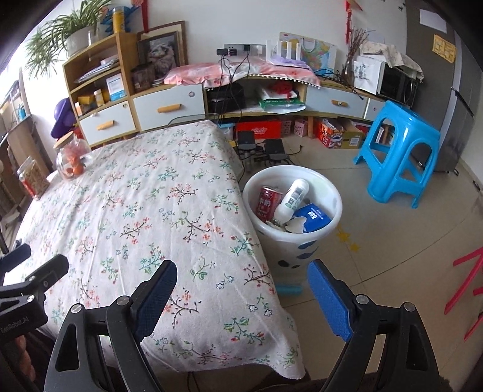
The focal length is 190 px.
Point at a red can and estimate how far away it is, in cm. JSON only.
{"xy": [267, 205], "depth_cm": 36.9}
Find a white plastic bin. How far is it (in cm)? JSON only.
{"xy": [332, 193], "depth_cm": 33.8}
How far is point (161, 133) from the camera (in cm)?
50.5
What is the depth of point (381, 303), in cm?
43.8
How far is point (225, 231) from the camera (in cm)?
26.5
